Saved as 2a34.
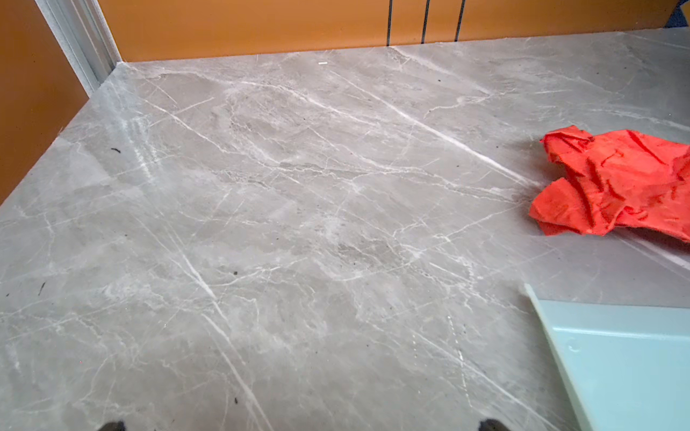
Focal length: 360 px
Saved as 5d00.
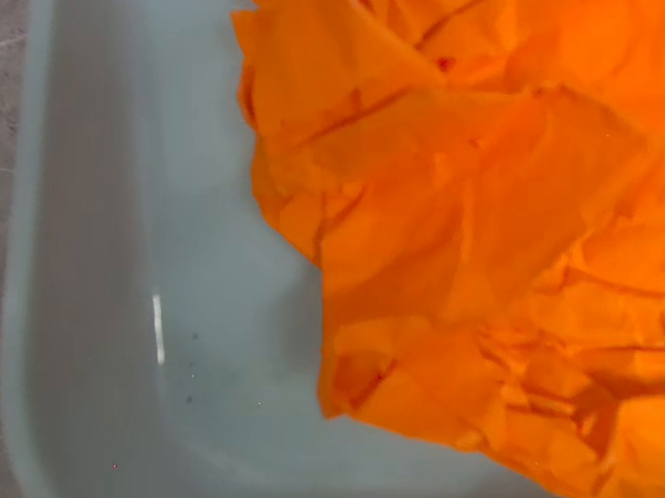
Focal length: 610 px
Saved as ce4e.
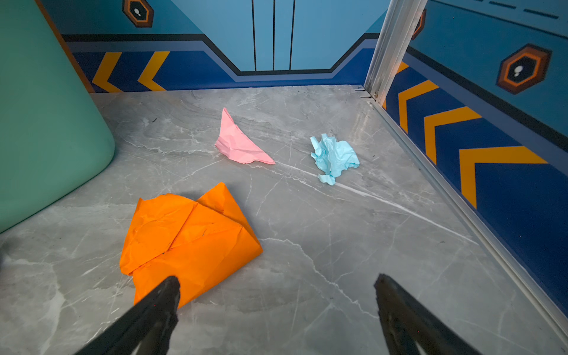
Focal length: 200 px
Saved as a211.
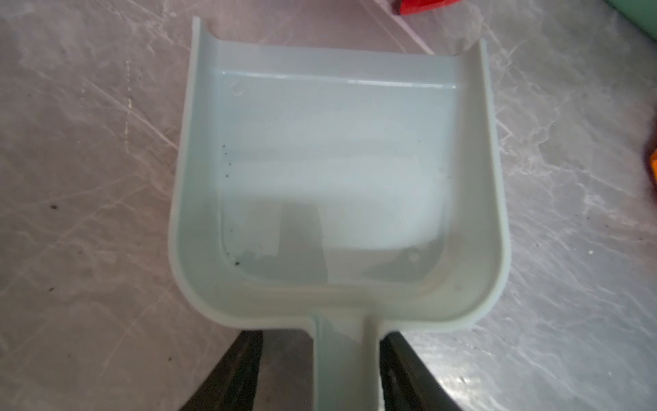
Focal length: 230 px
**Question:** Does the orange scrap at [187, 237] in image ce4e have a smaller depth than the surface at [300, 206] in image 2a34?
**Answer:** Yes.

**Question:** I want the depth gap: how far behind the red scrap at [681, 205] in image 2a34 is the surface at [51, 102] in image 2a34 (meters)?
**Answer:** 0.13

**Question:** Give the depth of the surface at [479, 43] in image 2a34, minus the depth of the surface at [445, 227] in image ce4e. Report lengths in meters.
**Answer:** 0.17

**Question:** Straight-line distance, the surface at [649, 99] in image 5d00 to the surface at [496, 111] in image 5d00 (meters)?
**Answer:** 0.02

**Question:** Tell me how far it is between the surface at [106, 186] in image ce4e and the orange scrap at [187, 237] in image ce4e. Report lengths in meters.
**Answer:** 0.14

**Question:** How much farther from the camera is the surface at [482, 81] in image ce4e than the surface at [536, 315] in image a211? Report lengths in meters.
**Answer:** 0.15

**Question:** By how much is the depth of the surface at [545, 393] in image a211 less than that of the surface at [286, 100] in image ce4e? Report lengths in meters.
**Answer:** 0.27

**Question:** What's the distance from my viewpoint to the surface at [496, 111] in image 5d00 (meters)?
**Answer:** 0.08

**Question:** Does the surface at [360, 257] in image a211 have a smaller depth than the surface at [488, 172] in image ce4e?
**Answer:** Yes.

